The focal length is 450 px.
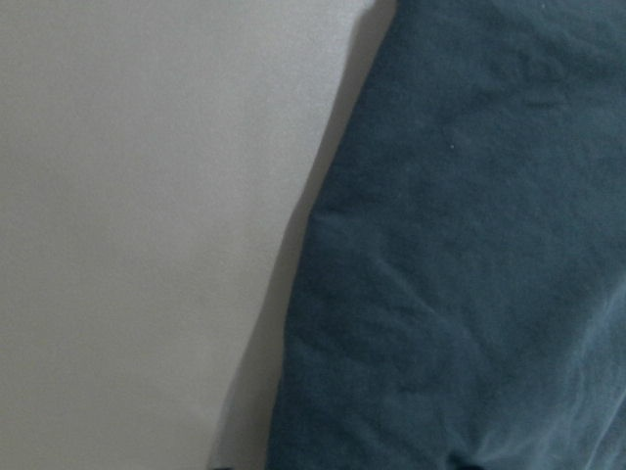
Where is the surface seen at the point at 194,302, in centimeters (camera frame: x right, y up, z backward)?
(-3.8, -2.1, -14.6)

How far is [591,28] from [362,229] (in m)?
0.142

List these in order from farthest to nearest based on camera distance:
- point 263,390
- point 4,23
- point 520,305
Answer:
point 520,305
point 263,390
point 4,23

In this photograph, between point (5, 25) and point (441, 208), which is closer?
point (5, 25)

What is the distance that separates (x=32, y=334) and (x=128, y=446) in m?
0.045

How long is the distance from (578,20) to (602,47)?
0.017 meters

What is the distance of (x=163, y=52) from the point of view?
0.139 metres

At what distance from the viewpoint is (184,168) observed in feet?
0.468

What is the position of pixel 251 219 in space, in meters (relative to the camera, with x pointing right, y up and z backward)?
(-0.021, 0.006, -0.152)

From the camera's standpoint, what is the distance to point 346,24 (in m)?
0.162

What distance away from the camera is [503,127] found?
0.187 meters

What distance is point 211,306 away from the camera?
5.83 inches

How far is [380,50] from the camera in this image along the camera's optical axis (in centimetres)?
16.7

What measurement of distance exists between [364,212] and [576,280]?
10.5 centimetres

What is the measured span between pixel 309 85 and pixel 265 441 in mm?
124

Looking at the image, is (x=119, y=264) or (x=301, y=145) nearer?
(x=119, y=264)

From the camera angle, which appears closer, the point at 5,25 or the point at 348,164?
the point at 5,25

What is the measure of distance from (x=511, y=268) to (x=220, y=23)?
0.472 ft

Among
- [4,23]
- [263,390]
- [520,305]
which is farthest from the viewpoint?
[520,305]

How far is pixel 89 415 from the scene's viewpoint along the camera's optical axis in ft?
0.443

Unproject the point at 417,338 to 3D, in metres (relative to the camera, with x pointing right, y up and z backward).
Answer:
(0.038, -0.037, -0.166)

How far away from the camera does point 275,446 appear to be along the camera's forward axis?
15.5 cm

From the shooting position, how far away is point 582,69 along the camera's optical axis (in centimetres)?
19.9
